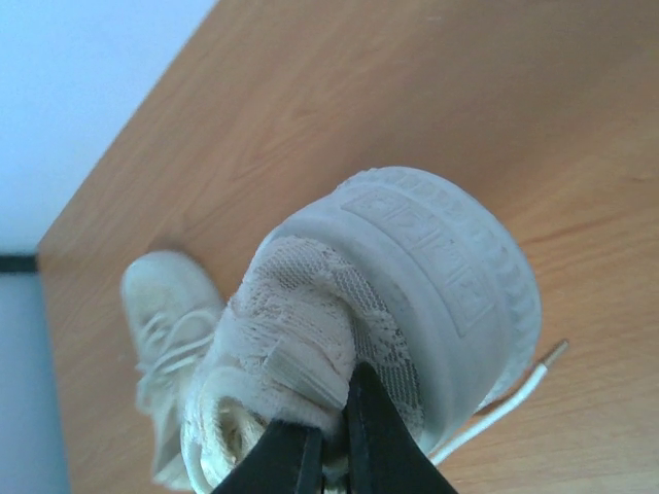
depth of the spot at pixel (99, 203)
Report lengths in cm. ~58.4 centimetres
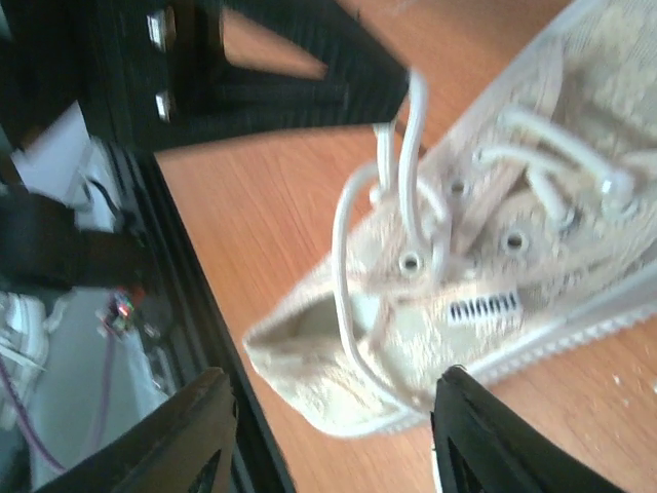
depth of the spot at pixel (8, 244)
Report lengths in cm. ~32.0 centimetres
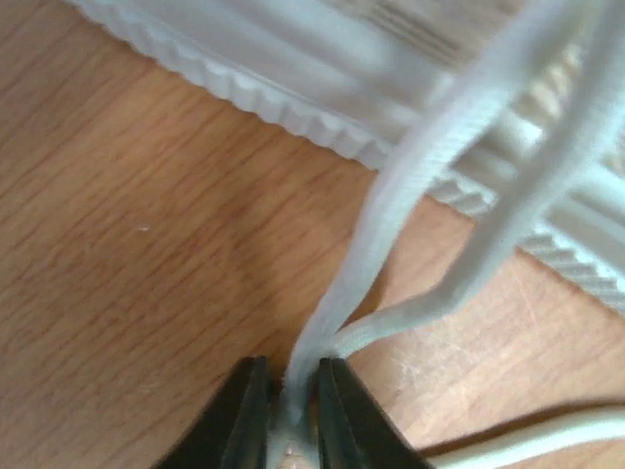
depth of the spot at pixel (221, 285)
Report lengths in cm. ~9.4 centimetres
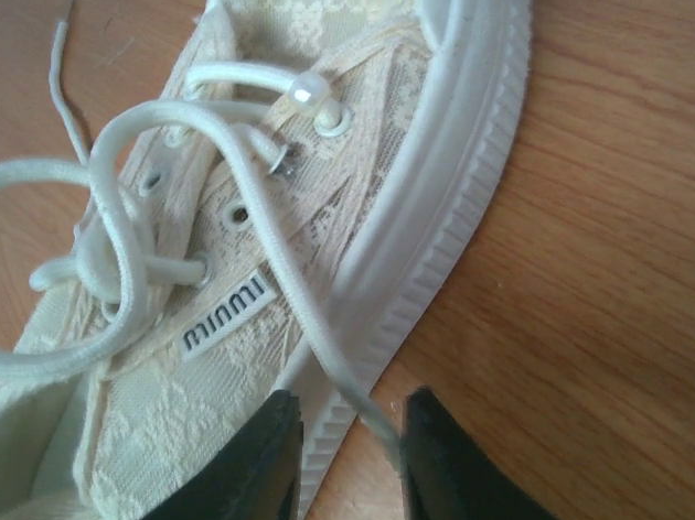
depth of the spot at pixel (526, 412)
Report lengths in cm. ~11.0 centimetres
